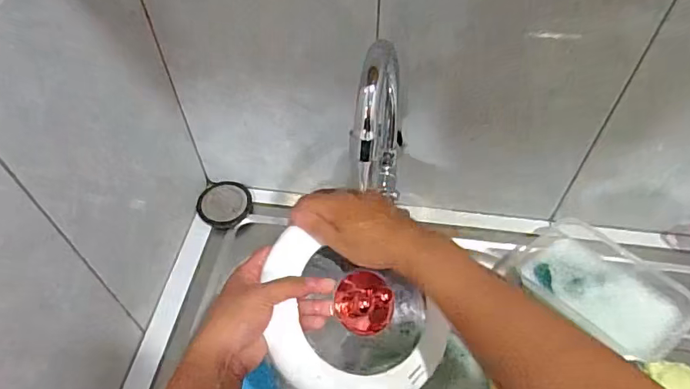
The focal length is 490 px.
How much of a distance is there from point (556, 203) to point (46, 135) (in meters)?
0.586

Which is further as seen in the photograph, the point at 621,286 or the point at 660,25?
the point at 621,286

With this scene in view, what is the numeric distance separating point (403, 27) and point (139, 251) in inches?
15.01

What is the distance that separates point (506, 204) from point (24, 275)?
22.21 inches

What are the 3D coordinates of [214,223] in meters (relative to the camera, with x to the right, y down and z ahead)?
(-0.188, 0.043, 0.683)

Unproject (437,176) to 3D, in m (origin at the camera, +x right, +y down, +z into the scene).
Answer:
(0.119, -0.022, 0.648)

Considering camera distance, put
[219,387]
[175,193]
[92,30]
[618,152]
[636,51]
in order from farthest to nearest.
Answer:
[175,193] → [618,152] → [636,51] → [92,30] → [219,387]

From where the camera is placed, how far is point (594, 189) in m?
0.625

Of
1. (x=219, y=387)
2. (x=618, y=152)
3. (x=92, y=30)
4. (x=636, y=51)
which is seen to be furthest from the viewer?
(x=618, y=152)

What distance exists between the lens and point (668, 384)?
53.4 cm

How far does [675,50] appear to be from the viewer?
47.7cm

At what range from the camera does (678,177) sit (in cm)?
58.7

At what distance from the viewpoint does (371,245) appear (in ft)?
1.328

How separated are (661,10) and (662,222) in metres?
0.318

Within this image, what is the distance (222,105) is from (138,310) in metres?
0.272

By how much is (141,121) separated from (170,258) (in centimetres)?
19.8

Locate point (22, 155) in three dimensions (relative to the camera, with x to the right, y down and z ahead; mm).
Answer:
(-249, -29, 363)

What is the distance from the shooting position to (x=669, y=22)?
0.451 meters

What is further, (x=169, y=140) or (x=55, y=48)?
(x=169, y=140)

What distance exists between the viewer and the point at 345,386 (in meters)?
0.413

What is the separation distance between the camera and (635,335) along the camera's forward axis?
1.786ft

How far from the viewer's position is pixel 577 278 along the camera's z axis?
1.987ft

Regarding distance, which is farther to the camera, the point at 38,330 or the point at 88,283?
the point at 88,283
